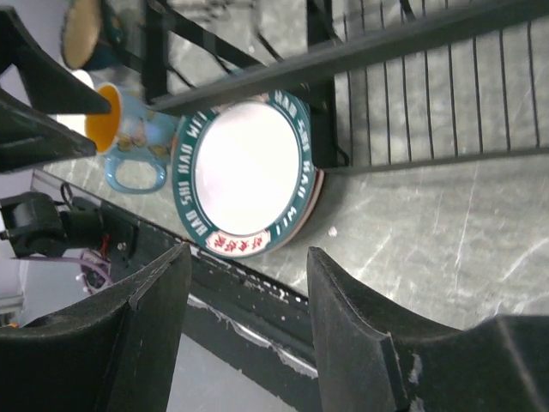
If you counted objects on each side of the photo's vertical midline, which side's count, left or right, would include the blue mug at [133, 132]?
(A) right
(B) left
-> (B) left
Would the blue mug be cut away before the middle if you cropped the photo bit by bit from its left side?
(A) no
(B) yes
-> (B) yes
